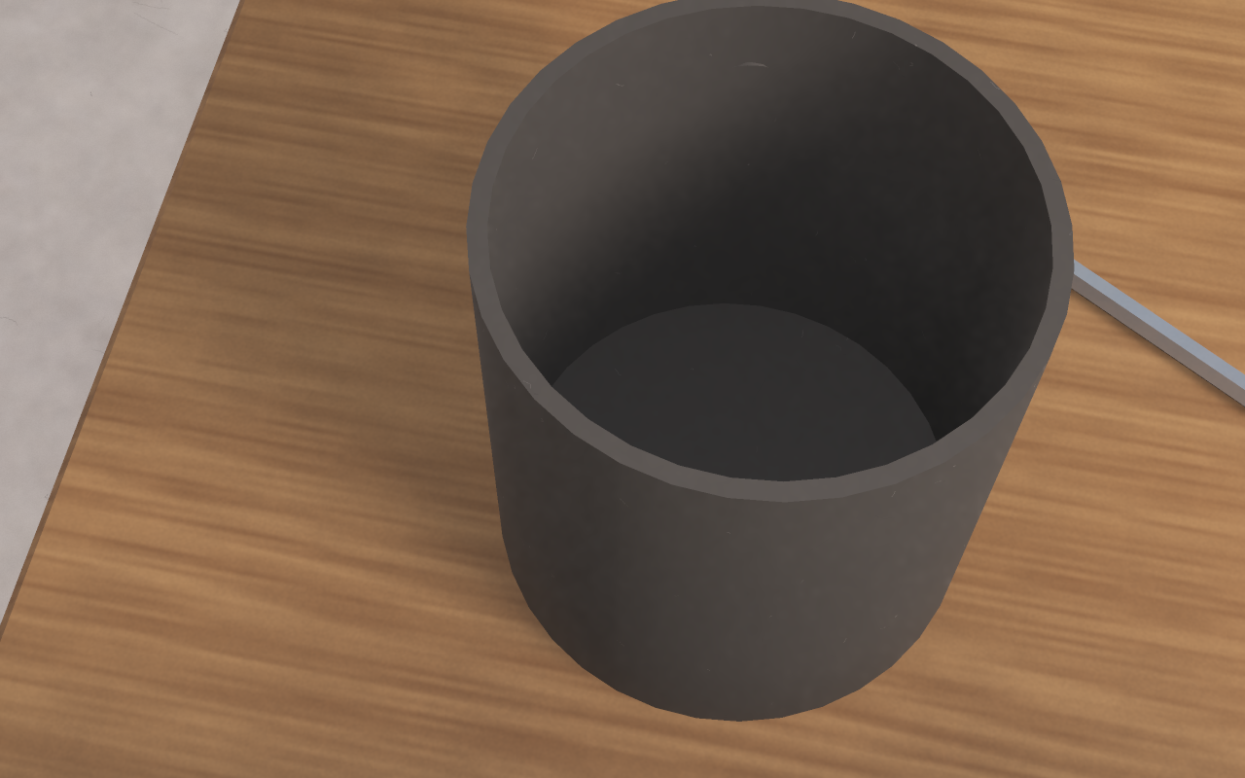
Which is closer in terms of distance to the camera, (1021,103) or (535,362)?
(535,362)

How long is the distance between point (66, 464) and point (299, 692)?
0.07 meters

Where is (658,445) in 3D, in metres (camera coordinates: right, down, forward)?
(0.007, 0.011, 0.341)

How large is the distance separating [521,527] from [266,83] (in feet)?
0.45

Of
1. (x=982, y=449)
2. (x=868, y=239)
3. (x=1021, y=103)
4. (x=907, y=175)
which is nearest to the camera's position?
(x=982, y=449)

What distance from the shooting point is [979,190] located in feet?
0.93

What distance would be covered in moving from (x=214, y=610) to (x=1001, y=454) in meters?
0.15

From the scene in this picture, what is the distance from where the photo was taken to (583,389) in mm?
346

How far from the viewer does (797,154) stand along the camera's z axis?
31.0 centimetres

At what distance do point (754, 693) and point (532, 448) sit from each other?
7.2 cm

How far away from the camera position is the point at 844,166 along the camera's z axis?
0.31 m

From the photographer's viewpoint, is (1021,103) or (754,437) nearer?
(754,437)

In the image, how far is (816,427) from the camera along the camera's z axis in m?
0.34

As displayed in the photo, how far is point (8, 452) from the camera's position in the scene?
1.21 m

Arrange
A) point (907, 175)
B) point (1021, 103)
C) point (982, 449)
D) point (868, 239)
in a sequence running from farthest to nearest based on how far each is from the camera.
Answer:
point (1021, 103) → point (868, 239) → point (907, 175) → point (982, 449)

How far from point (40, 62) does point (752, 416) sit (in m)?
1.15

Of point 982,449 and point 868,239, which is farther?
point 868,239

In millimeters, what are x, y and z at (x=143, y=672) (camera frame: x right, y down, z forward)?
(-86, 51, 323)

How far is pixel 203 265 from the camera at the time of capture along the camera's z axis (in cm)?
36.4

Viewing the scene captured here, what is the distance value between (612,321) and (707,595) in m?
0.09

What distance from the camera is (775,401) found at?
0.35 metres

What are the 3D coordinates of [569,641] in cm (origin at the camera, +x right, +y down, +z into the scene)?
(-0.9, 4.4, 31.8)

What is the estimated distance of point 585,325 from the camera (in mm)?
342
